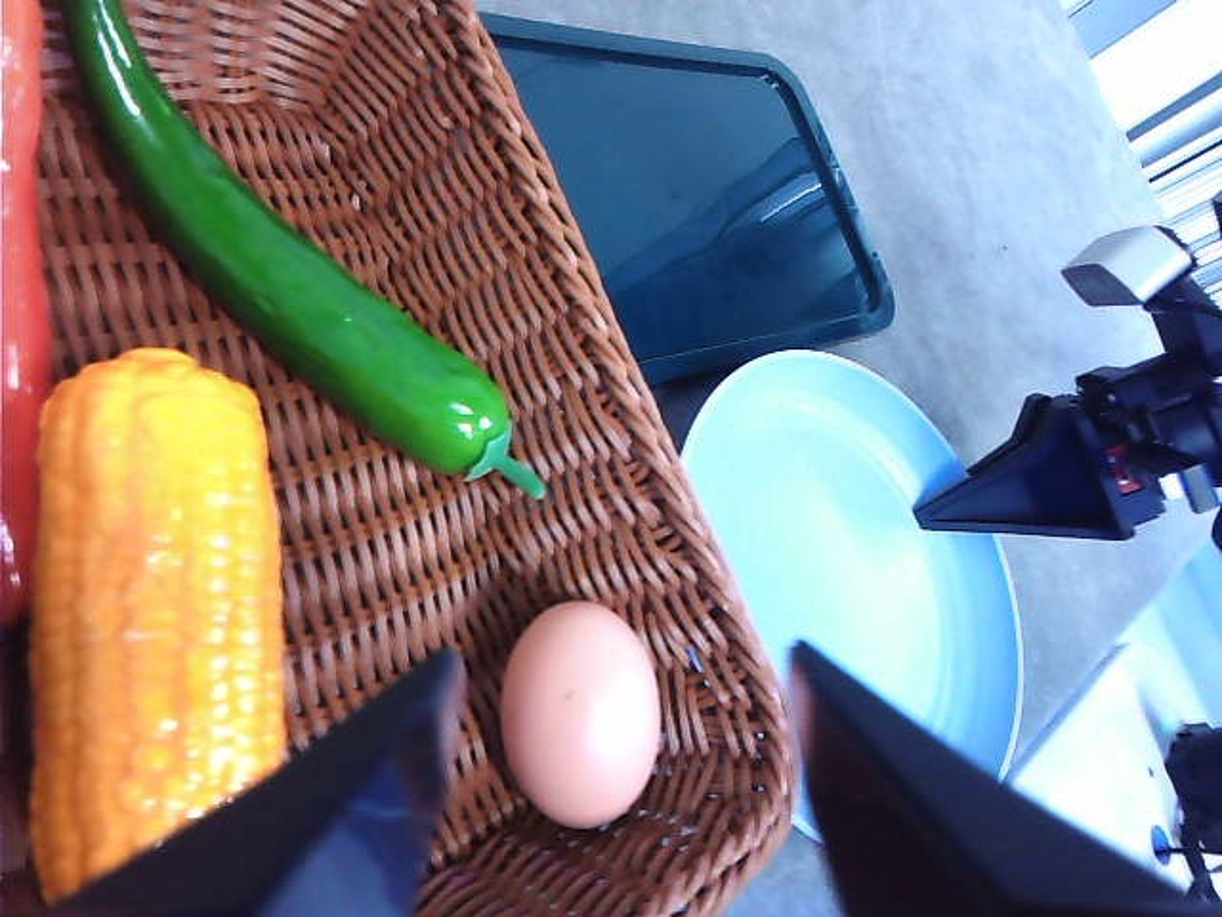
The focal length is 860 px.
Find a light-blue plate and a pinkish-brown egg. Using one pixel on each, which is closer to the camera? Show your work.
Light-blue plate: pixel (812, 457), depth ≈ 39.2 cm
Pinkish-brown egg: pixel (579, 696), depth ≈ 22.7 cm
Depths: 22.7 < 39.2
Closer to the camera: pinkish-brown egg
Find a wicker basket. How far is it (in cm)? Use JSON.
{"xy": [371, 115], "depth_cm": 28.1}
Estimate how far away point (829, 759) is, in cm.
10.4
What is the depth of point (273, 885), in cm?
7.0
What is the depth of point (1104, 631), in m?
0.51
